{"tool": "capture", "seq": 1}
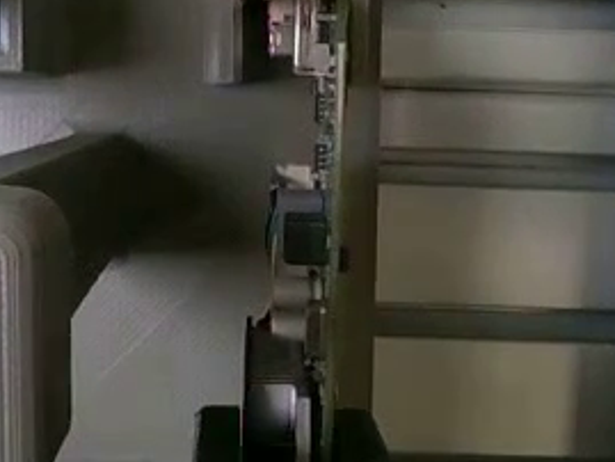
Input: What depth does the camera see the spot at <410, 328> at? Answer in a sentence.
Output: The depth is 0.237 m.
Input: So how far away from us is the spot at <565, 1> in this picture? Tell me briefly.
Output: 0.228 m.
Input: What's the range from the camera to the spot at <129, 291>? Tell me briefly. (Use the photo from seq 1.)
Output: Roughly 0.221 m from the viewpoint.
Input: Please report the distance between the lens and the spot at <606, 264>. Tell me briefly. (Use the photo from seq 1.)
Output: 0.238 m, roughly.
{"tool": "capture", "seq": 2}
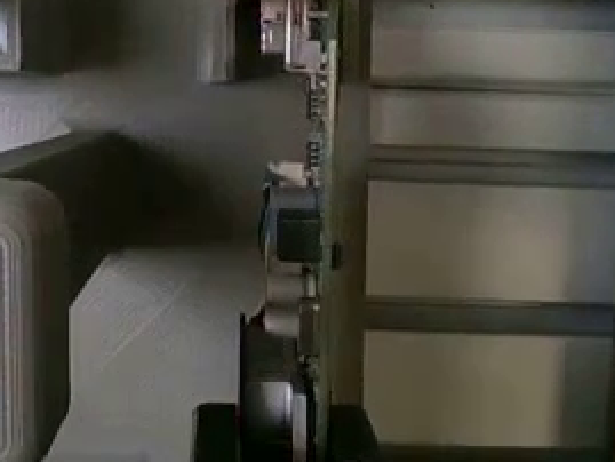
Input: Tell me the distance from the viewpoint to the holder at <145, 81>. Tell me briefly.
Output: Around 0.219 m.
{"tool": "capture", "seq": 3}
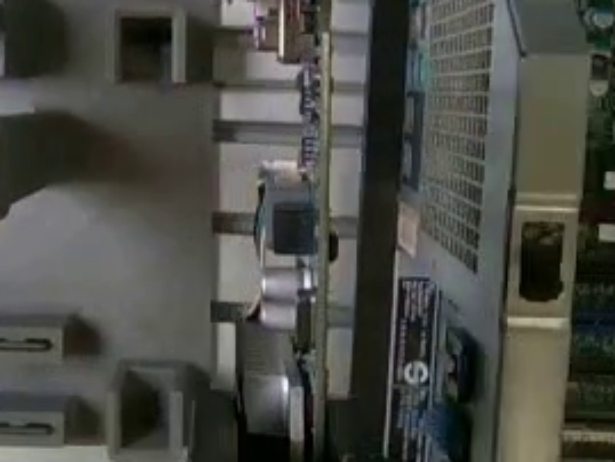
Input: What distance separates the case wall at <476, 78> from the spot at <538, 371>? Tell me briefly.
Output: approx 0.083 m
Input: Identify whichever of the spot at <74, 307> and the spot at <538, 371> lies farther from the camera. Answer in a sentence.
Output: The spot at <74, 307> is the more distant one.
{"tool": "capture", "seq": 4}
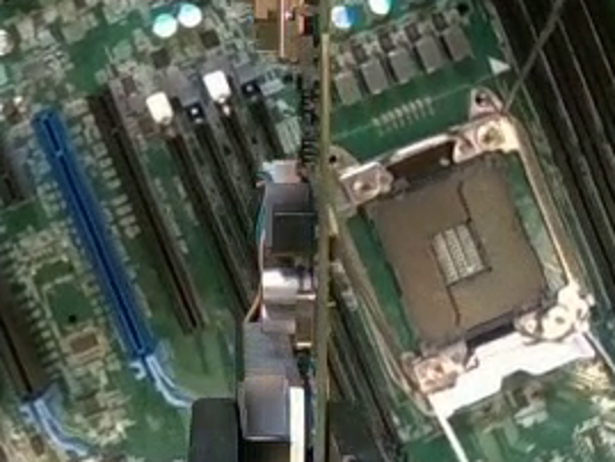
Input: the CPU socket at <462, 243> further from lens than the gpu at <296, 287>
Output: Yes.
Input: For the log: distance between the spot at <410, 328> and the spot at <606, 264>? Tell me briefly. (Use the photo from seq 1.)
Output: 0.052 m
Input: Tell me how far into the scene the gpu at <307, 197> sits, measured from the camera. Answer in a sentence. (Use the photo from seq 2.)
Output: I'd estimate 0.157 m.
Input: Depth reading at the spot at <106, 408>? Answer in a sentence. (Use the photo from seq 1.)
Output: I'd estimate 0.224 m.
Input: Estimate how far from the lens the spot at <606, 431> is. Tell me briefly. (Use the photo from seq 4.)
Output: Close to 0.337 m.
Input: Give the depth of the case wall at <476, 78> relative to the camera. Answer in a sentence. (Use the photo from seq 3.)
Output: It's roughly 0.259 m from the lens.
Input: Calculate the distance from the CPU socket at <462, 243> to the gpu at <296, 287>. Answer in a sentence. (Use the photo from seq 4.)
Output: I'd say 0.182 m.
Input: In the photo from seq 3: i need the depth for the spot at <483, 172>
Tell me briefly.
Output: Estimated at 0.250 m.
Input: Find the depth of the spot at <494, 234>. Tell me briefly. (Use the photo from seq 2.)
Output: 0.240 m.
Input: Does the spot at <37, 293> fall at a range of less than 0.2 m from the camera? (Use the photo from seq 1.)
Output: Yes.
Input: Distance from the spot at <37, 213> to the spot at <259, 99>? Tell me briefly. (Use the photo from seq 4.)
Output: Around 0.087 m, point to point.
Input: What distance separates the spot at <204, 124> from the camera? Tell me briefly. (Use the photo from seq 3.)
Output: 0.379 m or so.
